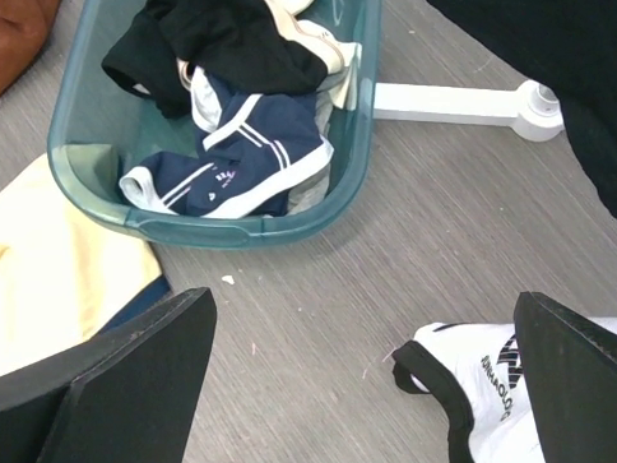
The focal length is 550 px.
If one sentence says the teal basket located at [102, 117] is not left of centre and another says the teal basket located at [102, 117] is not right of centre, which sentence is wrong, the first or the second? the first
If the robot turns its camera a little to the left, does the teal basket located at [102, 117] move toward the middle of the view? yes
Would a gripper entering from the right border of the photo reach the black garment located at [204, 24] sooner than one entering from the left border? no
